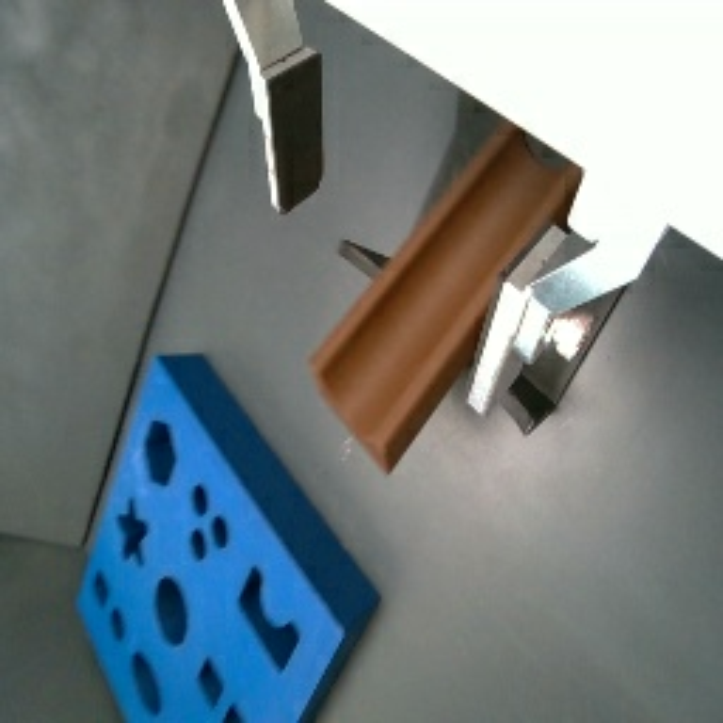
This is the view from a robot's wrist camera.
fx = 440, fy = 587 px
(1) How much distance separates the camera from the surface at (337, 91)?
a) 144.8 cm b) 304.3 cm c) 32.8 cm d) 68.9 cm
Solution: c)
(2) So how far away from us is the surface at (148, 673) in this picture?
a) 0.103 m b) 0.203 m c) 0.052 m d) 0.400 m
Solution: d)
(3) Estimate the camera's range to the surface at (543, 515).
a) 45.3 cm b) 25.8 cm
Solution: b)
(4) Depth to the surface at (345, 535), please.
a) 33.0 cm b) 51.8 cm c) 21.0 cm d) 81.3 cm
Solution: a)
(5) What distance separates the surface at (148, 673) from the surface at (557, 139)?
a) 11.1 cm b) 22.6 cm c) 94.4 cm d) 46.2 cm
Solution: d)
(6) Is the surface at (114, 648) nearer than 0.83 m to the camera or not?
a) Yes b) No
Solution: a)
